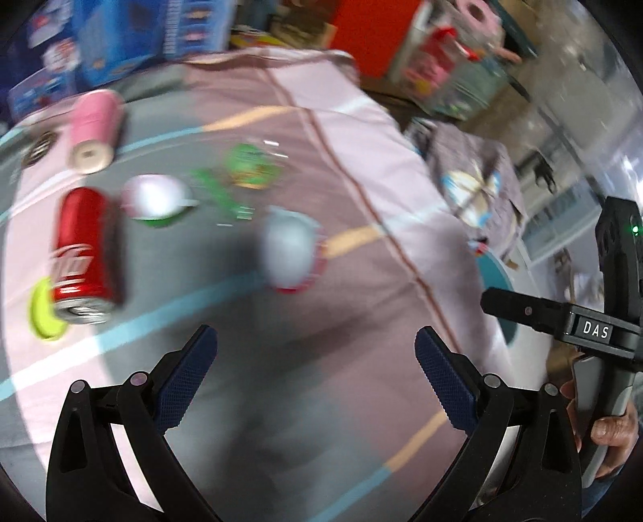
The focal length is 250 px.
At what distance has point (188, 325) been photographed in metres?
0.16

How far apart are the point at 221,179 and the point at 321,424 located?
222mm

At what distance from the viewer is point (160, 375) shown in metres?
0.07

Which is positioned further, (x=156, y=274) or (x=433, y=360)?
(x=156, y=274)

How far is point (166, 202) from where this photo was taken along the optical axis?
0.17m

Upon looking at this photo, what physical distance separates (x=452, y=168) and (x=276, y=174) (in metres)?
0.40

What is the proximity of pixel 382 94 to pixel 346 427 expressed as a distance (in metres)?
0.64

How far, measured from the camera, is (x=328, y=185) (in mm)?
266

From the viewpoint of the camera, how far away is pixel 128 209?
152 millimetres

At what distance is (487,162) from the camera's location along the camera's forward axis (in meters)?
0.46

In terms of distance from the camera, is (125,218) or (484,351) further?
(484,351)

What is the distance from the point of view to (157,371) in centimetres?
6.9

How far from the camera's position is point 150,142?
21.8 centimetres

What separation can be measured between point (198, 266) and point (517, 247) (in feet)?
6.50

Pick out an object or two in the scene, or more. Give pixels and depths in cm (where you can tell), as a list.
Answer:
- green crinkly wrapper [248, 165]: 20.6 cm
- red drink can [86, 256]
- pink paper cup [95, 128]

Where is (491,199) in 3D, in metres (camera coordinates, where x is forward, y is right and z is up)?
(0.392, 0.357, 0.123)

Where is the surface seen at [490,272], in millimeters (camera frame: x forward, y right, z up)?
(464, 405, -27)

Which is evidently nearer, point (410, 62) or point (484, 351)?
point (484, 351)
